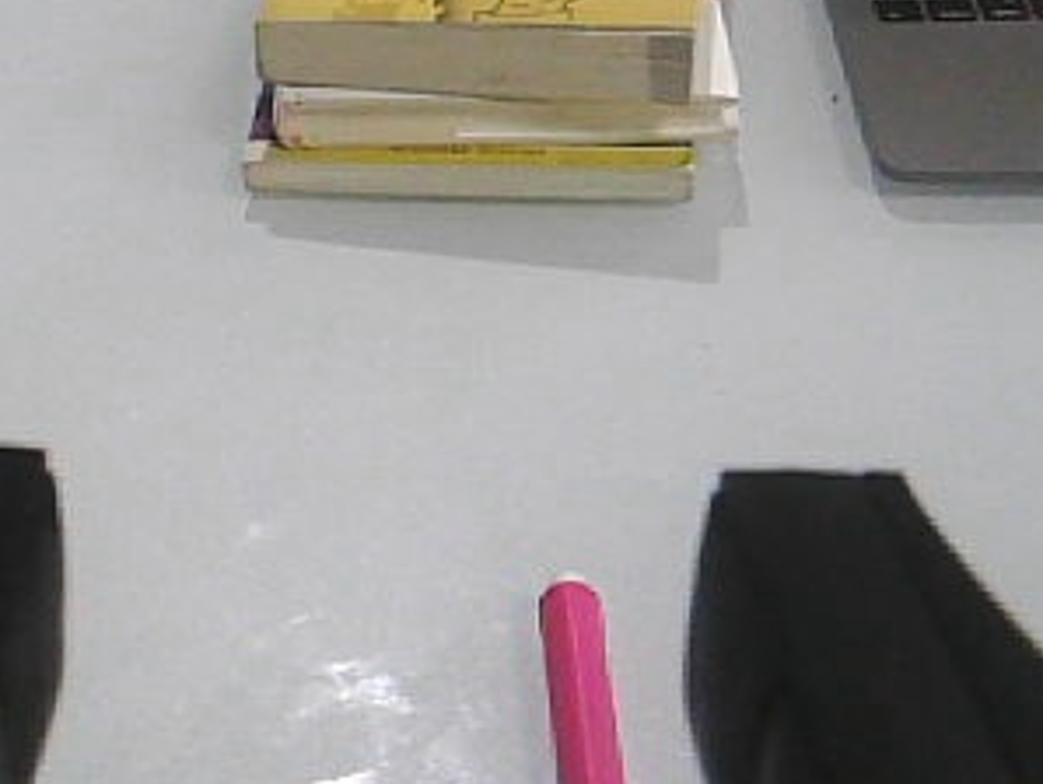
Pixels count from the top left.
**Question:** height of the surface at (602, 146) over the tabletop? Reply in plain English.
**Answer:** Its height is 18 mm.

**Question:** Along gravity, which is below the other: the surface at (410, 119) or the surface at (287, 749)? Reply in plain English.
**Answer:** The surface at (287, 749) is lower.

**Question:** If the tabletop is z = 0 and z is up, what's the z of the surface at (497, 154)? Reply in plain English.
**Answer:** It's 15 mm up.

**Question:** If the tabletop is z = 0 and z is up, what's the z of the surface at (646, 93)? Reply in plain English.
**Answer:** Its height is 43 mm.

